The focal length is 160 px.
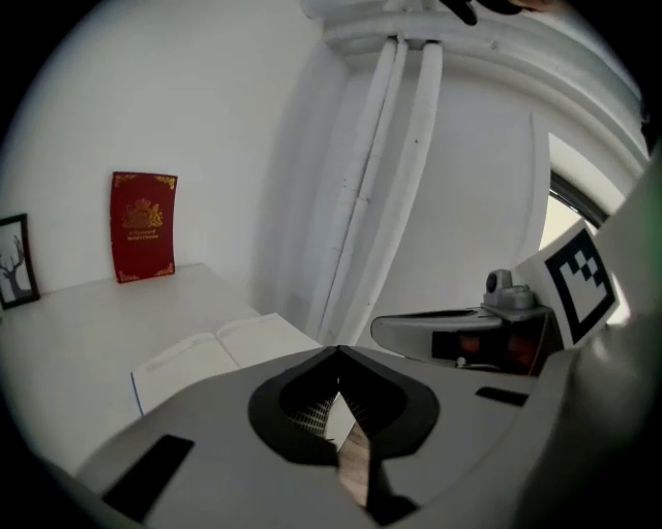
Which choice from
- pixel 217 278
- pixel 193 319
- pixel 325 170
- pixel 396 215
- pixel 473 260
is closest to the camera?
pixel 193 319

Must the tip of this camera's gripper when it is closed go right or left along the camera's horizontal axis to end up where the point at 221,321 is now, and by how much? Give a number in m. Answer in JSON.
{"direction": "left", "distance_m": 0.229}

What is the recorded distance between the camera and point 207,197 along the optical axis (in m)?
0.388

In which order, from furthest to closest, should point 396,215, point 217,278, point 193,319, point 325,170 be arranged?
1. point 325,170
2. point 396,215
3. point 217,278
4. point 193,319

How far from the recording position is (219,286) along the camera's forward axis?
1.198 ft

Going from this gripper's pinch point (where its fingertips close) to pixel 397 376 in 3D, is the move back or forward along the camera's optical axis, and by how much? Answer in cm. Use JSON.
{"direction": "back", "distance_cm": 4.8}

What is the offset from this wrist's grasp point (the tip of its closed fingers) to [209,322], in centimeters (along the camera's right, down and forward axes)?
(-24.8, 5.7, 13.5)

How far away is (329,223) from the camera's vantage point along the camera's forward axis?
2.661ft

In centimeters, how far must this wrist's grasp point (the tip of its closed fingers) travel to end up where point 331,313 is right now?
56.2

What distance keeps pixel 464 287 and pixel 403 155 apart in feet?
1.981

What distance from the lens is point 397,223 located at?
18.48 inches

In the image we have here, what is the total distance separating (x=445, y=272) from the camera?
0.613 meters

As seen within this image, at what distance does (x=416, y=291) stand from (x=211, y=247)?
868mm

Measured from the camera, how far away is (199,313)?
0.833ft

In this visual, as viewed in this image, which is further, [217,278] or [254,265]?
[254,265]

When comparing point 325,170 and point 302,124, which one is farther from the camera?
point 325,170

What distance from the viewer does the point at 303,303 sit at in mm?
1000

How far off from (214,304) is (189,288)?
0.325 feet

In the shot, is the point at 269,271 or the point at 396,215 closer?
the point at 396,215

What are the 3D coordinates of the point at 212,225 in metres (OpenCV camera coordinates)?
(-0.404, -0.134, 0.436)

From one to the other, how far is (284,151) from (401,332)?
744mm

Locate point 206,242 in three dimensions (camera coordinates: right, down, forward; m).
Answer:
(-0.427, -0.079, 0.436)

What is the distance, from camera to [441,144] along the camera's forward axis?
511mm

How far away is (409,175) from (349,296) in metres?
0.478

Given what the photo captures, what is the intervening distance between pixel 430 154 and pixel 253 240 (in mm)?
868

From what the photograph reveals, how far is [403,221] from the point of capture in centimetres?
47.7

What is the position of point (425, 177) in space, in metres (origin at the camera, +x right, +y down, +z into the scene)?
(0.409, -0.395, 0.581)
